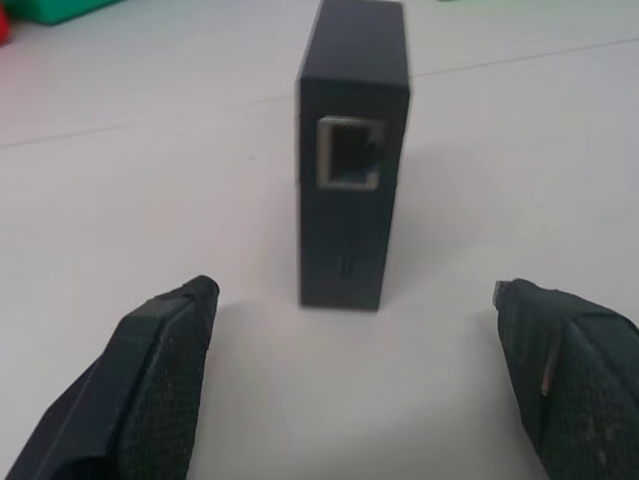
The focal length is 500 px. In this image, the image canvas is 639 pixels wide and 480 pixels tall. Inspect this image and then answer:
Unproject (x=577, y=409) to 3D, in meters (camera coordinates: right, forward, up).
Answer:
(0.036, 0.068, -0.024)

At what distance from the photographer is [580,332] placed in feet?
0.230

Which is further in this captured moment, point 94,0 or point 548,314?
point 94,0

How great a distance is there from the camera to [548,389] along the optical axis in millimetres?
76

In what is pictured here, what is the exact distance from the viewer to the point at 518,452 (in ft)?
0.292

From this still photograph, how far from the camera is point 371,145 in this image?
0.088 metres

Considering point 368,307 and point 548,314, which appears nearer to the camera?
point 548,314

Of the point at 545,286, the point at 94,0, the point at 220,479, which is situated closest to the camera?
the point at 220,479

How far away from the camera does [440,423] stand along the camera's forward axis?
95 mm

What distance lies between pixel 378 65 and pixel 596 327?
0.174 feet

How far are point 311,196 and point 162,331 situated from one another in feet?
0.121

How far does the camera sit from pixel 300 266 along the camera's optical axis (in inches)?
4.19

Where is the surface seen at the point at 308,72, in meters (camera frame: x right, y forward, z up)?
(-0.002, 0.081, 0.027)

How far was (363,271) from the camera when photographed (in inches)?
4.20

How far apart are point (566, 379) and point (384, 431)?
0.120 ft

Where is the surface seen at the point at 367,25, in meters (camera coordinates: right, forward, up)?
(0.009, 0.099, 0.042)

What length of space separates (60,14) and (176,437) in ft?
1.000

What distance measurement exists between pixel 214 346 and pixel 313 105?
0.187 feet

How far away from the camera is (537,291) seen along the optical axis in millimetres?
90

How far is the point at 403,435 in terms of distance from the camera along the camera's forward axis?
94mm

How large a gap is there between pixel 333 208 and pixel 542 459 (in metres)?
0.056

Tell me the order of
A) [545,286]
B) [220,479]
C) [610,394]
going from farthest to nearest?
1. [545,286]
2. [220,479]
3. [610,394]

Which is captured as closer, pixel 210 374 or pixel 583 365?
pixel 583 365
